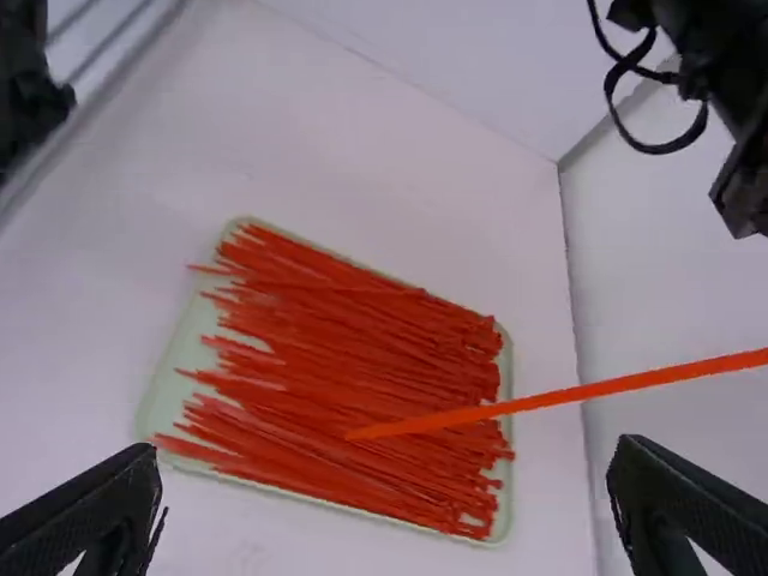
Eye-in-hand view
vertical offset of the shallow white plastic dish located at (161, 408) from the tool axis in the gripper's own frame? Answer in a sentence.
It's 0.185 m down.
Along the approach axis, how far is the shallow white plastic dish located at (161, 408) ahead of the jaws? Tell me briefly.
About 0.239 m.
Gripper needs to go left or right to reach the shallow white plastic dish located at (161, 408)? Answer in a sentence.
The answer is left.
